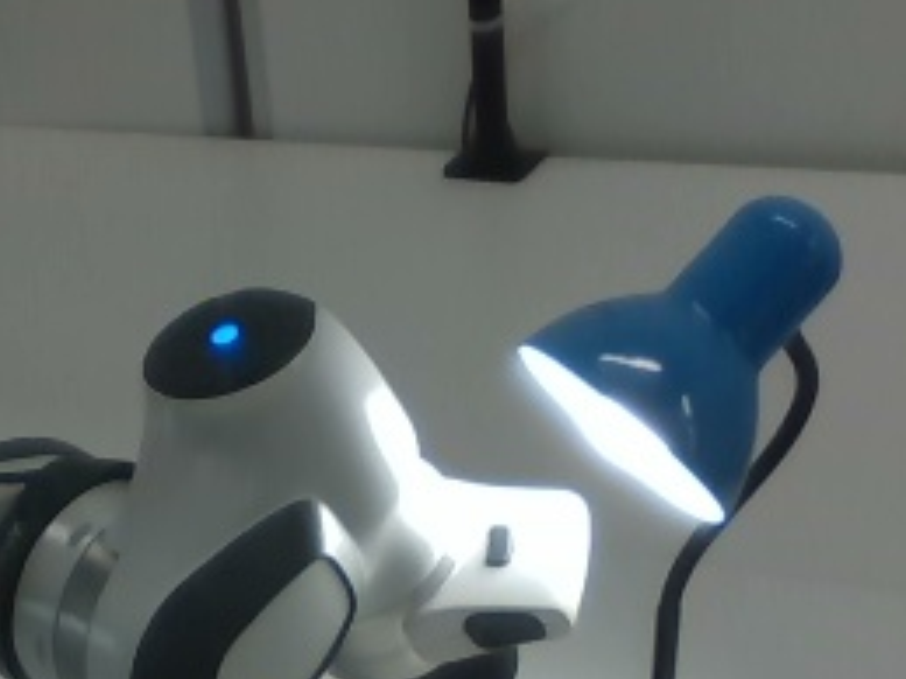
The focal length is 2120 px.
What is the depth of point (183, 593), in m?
0.778
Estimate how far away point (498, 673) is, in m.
0.923
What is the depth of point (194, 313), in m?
0.817
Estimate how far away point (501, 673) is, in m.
0.926
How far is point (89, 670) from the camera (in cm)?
80.0
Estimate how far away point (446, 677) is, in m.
0.904
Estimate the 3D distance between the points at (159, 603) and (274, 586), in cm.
4.3
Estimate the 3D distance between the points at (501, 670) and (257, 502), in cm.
18.7
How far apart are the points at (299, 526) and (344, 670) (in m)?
0.119
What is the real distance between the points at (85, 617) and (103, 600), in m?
0.010
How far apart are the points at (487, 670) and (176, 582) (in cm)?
19.5
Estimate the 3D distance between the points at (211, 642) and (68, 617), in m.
0.061
